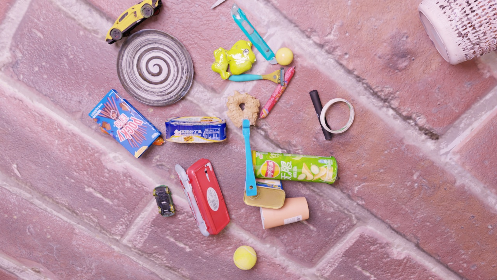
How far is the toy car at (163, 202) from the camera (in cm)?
95.1
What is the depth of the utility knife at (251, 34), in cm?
81.2
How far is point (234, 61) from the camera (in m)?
0.81
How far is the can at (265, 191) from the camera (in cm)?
91.5
